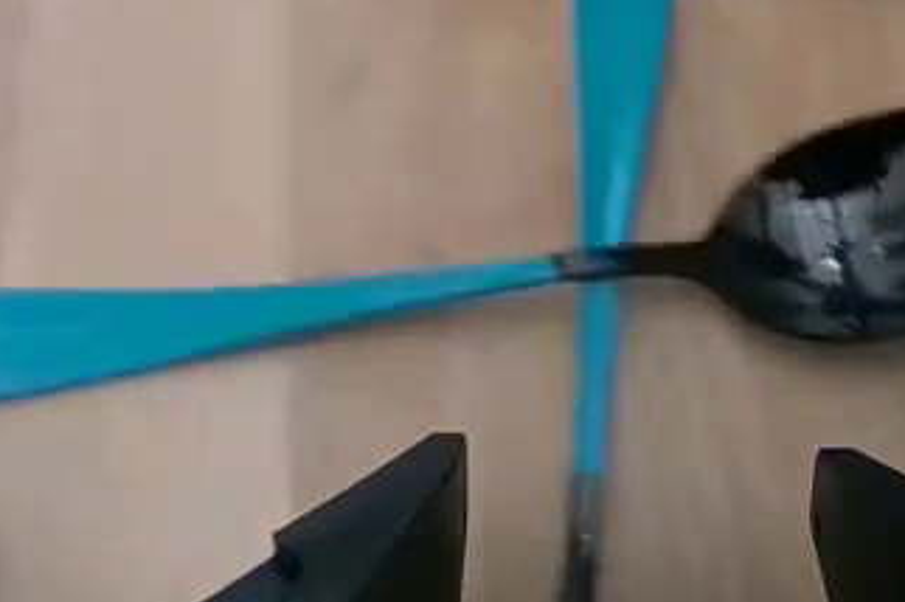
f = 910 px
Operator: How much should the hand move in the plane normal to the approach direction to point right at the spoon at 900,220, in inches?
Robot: right 1.3 in / up 1.1 in
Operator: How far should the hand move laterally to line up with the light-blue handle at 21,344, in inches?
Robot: left 3.8 in
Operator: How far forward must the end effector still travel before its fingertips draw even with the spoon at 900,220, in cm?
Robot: 2.4 cm
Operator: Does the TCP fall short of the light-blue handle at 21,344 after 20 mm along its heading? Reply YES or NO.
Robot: YES
